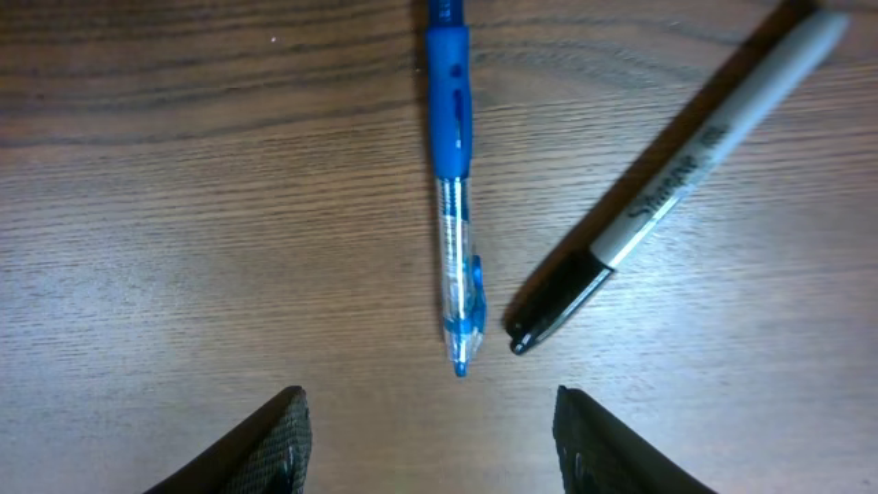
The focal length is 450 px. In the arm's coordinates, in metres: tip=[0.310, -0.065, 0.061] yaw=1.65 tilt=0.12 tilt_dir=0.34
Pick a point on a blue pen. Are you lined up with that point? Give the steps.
Blue pen: pixel (464, 306)
Where the gripper would land: (429, 239)
Offset right in the image ≈ 0.012 m
Offset up in the image ≈ -0.023 m
Image right, in the arm's axes = (cos(yaw), sin(yaw)) = (cos(1.65), sin(1.65)) = (-0.079, 0.997)
Image up, in the arm's axes = (-sin(yaw), cos(yaw)) = (-0.997, -0.079)
Move = offset right · image right + offset up · image up = 0.012 · (-0.079, 0.997) + (-0.023) · (-0.997, -0.079) = (0.022, 0.014) m
New position = tip + move = (0.310, -0.065) + (0.022, 0.014) = (0.332, -0.051) m
Distance to move = √(0.022² + 0.014²) = 0.026 m
Lined up (within 0.02 m)? 0.026 ≥ 0.02, so no
